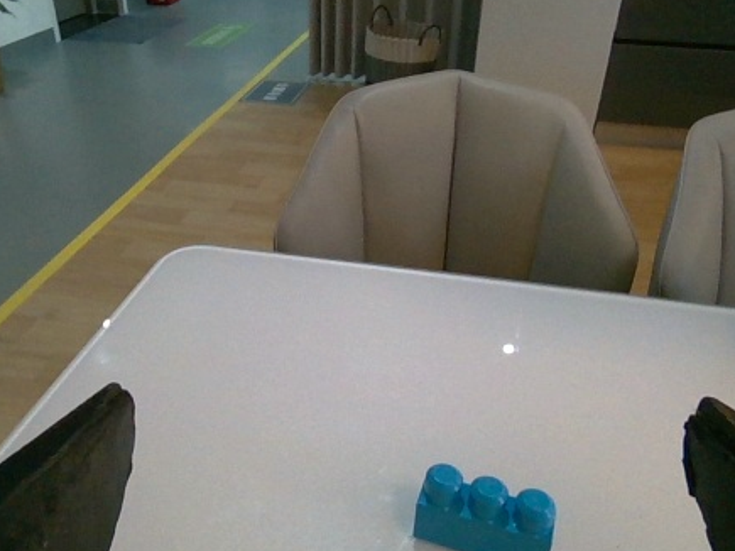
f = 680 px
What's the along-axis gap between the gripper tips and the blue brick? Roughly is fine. The gripper's remaining advance to be level with the blue brick is 23 cm.
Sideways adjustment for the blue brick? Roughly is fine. For the fingers to line up with the blue brick, the hand should shift 7 cm to the right.
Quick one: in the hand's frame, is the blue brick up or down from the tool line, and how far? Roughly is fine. In the gripper's frame, the blue brick sits relative to its pointing line, up or down, at 30 cm down.
